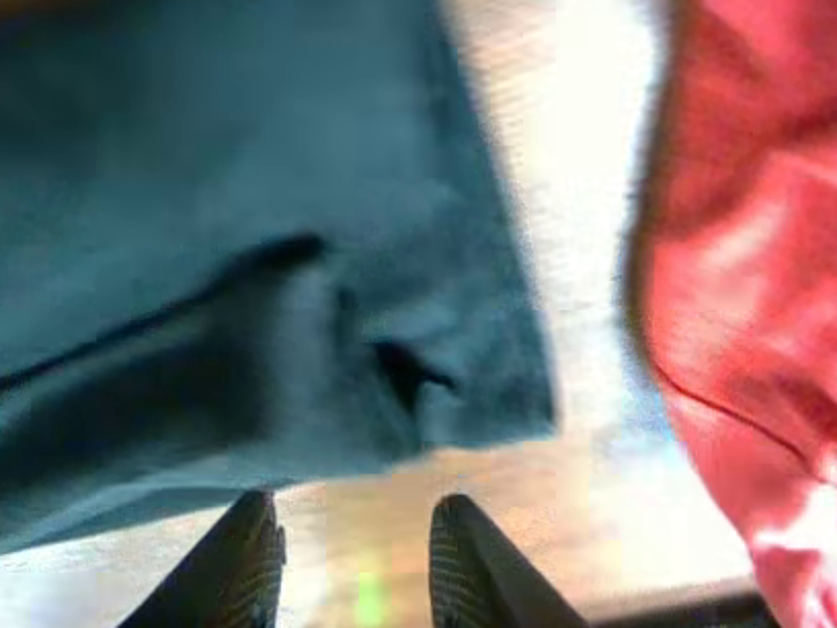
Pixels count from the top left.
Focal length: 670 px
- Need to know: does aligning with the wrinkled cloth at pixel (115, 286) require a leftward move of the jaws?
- yes
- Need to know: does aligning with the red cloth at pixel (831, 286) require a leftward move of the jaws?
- no
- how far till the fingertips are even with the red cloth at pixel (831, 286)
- 4.0 cm
